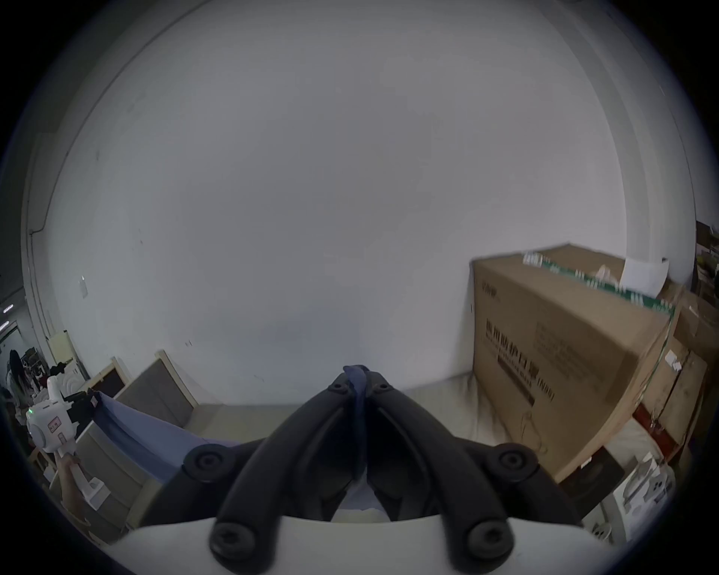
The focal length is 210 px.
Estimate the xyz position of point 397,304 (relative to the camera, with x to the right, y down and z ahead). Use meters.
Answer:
(0.130, 0.056, 0.709)

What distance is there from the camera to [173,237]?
626 mm

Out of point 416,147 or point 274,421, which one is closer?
point 416,147

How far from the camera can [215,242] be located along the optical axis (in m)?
0.637

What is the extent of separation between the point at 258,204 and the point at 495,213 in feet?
2.588

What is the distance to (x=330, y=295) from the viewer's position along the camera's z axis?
0.699 meters

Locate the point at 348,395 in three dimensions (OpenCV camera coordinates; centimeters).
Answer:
(-0.5, 4.7, 8.5)

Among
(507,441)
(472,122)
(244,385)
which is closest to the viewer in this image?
(507,441)

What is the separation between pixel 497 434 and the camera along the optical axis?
18.79 inches

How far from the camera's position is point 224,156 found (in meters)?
0.543

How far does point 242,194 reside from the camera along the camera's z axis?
59.0cm

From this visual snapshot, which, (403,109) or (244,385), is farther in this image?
(244,385)

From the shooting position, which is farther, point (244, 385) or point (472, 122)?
point (244, 385)

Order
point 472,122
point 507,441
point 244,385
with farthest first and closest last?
point 244,385, point 472,122, point 507,441

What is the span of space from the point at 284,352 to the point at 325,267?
382 millimetres

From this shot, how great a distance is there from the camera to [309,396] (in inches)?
32.90

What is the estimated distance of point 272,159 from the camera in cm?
55.5

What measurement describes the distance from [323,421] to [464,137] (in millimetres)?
777

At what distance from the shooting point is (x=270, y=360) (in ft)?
2.565

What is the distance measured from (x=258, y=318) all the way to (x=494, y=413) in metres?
0.918

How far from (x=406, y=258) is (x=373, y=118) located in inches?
17.97

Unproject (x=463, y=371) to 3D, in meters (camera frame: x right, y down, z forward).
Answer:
(0.452, 0.362, 0.806)

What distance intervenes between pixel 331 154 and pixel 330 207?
0.544 feet
